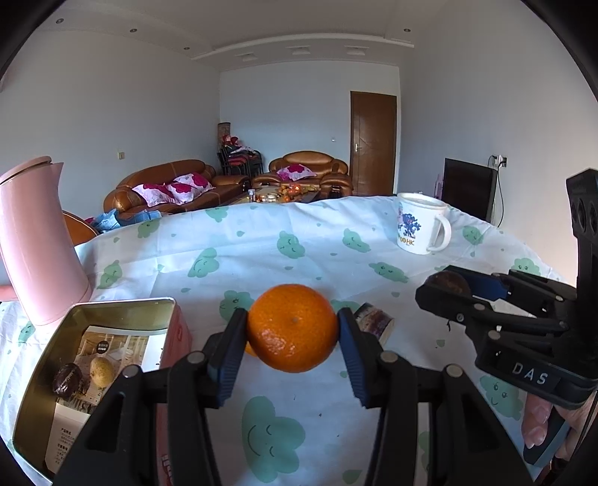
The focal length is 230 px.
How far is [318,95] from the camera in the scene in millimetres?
3436

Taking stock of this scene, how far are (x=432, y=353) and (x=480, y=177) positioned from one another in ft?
5.112

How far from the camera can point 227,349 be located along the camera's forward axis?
0.266 feet

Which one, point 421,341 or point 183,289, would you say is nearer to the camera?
point 421,341

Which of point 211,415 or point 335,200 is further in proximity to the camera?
point 335,200

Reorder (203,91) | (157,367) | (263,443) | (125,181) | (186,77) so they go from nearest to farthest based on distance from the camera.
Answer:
(263,443)
(157,367)
(125,181)
(186,77)
(203,91)

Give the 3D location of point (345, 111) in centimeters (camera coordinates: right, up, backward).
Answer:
(96.7, 262.6, -349.7)

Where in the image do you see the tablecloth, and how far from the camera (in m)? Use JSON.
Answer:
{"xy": [262, 254], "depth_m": 0.367}

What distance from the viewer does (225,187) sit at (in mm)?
3082

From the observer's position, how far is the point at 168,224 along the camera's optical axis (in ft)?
1.178

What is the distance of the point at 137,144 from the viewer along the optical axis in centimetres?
218.6

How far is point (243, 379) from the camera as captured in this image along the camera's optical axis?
169mm

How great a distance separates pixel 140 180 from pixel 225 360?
284.9cm

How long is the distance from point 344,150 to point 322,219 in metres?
3.970

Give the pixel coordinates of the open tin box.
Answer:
(49, 374)

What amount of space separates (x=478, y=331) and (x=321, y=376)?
12.9 cm

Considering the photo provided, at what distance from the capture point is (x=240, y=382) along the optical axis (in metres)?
0.165

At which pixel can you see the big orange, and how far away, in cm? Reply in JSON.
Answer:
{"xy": [292, 333], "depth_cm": 9.8}

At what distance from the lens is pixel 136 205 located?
1927mm

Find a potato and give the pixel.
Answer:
(102, 372)

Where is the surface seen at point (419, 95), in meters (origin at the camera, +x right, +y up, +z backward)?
(1.862, 2.339, -2.338)
